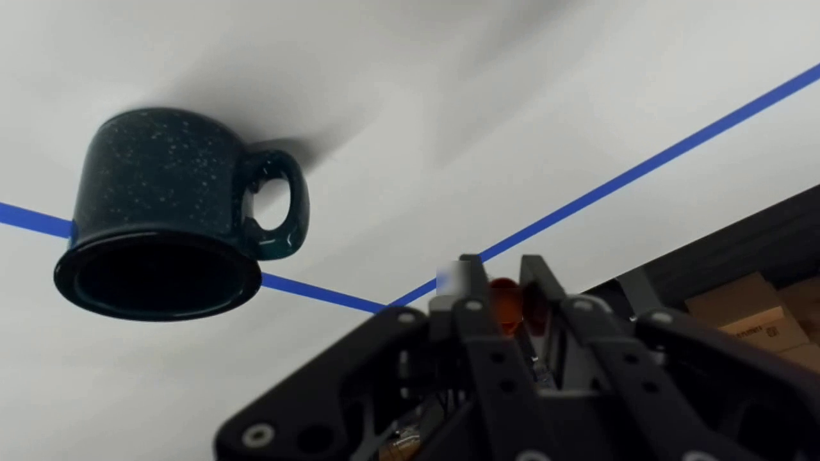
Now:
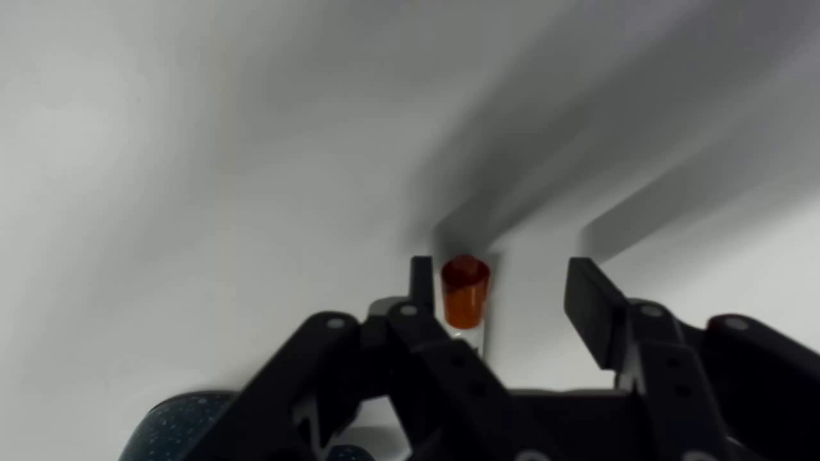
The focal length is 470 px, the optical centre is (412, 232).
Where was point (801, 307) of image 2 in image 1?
[592, 21]
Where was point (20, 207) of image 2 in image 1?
out of view
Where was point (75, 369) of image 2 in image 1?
[22, 90]
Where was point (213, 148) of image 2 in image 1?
out of view
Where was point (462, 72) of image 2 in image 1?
out of view
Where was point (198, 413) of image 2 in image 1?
[145, 124]
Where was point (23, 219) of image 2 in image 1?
out of view
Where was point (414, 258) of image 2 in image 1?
on the gripper
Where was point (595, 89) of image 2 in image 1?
out of view
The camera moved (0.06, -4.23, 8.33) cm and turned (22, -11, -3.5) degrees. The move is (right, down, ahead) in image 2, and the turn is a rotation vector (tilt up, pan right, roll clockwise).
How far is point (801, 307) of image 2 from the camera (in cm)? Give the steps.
Match in image 1: (592, 21)
Lens distortion: small
Without the rotation = (592, 21) rotated by (-22, 11, 3.5) degrees = (691, 218)
Parallax in x = 691 − 801 = -110 px
Pixels from centre = 691 − 412 = 279 px
Depth = (focal length × move right − pixels from centre × move ahead) / parallax = (470 × 0.06 − 279 × 8.33) / (-110) = (28.2 − 2324.07) / (-110) = -2295.87 / (-110) = 20.9 cm
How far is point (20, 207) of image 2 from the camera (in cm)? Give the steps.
Match in image 1: out of view, so can't triangulate
Depth ≈ 16.3 cm
